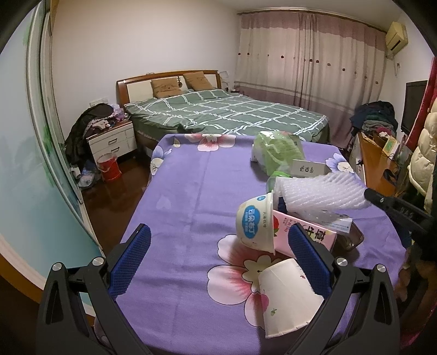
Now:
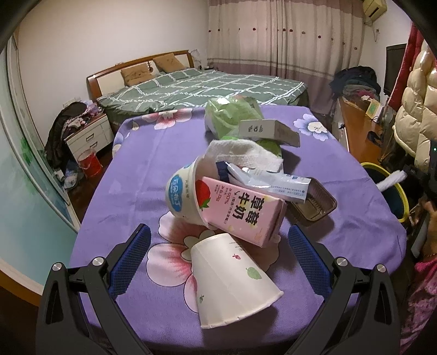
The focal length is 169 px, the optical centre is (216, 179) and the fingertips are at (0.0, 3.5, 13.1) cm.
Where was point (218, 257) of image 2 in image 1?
[290, 277]
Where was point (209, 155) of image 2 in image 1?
[276, 191]
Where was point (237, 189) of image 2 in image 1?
[303, 223]
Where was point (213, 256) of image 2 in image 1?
[286, 277]
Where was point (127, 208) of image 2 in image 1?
[181, 227]
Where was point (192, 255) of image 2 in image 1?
[264, 276]
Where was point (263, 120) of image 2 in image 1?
[314, 163]
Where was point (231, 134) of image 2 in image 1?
[281, 170]
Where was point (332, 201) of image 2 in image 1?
[360, 236]
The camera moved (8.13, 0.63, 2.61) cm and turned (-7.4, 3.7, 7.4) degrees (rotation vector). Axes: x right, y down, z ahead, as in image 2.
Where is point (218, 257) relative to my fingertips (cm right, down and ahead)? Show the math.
Match in image 1: (290, 277)
Lens distortion: too large to triangulate
Depth ≈ 14.0 cm
Right of the camera ≈ 0.1 cm
Down from the camera ≈ 7.0 cm
Offset = (right, down, depth) − fingertips = (0.1, 7.0, 14.0) − (0.0, 3.5, 13.1) = (0.1, 3.5, 0.9) cm
Is that point where the fingertips would close? no
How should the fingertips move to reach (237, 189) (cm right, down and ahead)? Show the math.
Match in image 1: (303, 223)
Lens distortion: too large to triangulate
Depth ≈ 17.5 cm
Right of the camera = (x − centre x) × depth ÷ focal length = (237 − 216) × 17.5 ÷ 169 = 2.2 cm
Down from the camera = (y − centre y) × depth ÷ focal length = (189 − 179) × 17.5 ÷ 169 = 1.0 cm
Offset = (right, down, depth) − fingertips = (2.2, 1.0, 17.5) − (0.0, 3.5, 13.1) = (2.2, -2.5, 4.4) cm
Is that point where the fingertips would close? no
